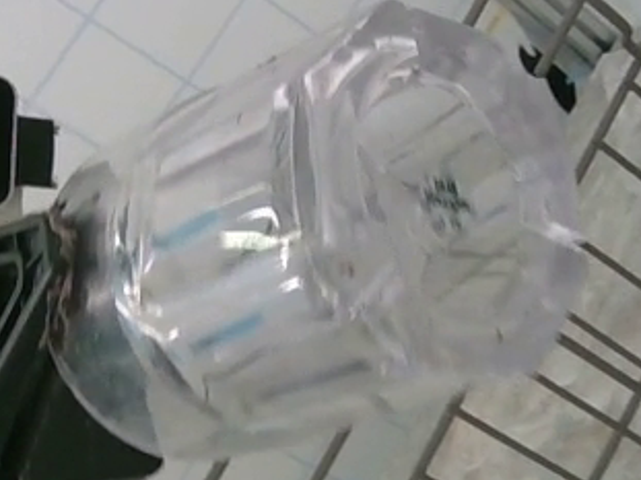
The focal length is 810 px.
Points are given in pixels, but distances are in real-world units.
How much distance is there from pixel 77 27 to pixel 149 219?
51.0 centimetres

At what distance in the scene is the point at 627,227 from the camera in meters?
0.554

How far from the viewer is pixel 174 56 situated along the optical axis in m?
0.631

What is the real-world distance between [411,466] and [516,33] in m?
0.400

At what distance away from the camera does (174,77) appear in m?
0.632

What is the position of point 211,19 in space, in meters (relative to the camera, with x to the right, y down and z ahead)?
(-0.087, -0.176, 0.640)

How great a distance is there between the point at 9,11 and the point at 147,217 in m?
0.512

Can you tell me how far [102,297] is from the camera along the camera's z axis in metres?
0.154

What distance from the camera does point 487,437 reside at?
0.556 metres

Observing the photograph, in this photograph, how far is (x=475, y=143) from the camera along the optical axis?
13.3 cm

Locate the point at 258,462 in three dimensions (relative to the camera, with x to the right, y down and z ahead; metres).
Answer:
(-0.051, 0.184, 0.671)

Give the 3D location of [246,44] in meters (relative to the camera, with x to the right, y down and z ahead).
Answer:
(-0.060, -0.159, 0.651)

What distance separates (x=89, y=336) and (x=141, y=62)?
0.497m

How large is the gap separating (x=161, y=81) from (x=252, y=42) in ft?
0.268

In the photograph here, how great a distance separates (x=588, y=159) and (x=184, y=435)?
238 mm

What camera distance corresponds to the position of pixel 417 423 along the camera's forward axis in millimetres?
639

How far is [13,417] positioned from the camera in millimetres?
181

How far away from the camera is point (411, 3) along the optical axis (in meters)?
0.702
